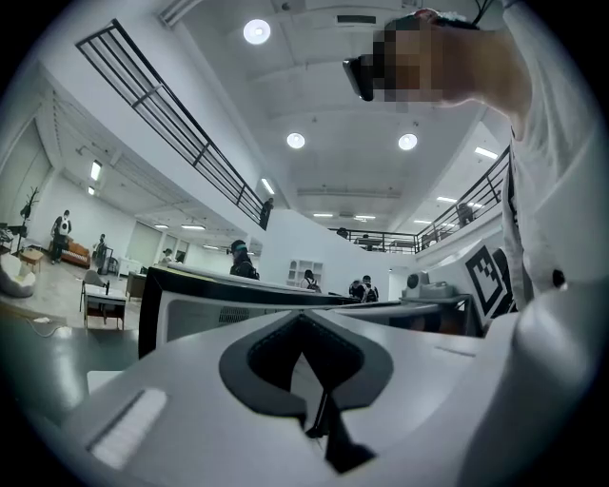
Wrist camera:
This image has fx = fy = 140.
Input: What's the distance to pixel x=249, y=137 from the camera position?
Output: Its depth is about 3.715 m.
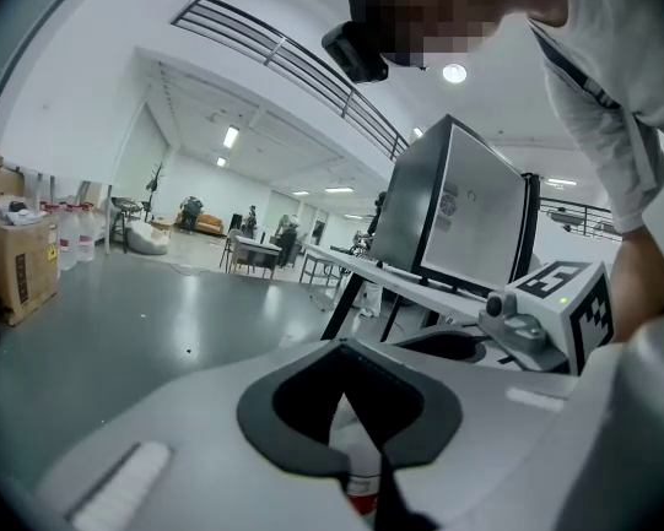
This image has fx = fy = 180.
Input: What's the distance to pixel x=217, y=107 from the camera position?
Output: Its depth is about 2.424 m.
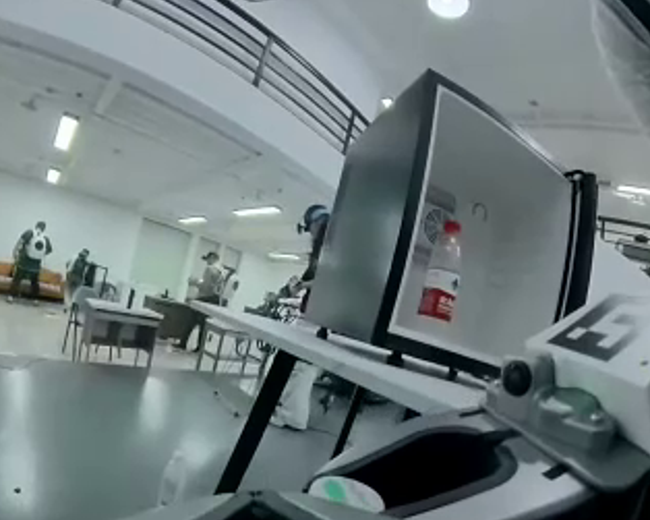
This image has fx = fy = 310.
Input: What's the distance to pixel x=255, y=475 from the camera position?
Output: Its depth is about 1.264 m.
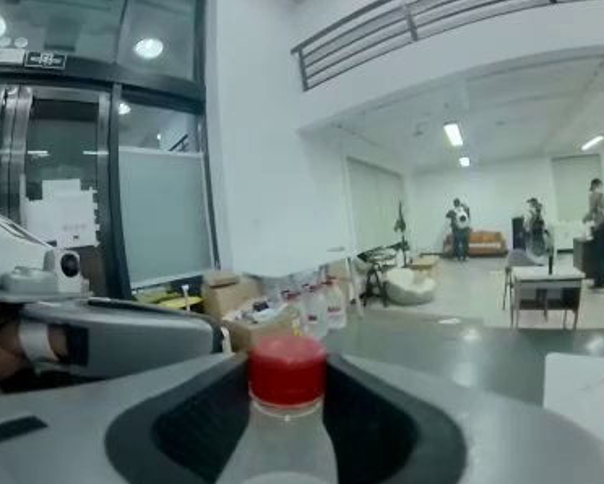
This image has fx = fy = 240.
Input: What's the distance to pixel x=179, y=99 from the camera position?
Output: Its depth is about 2.163 m.
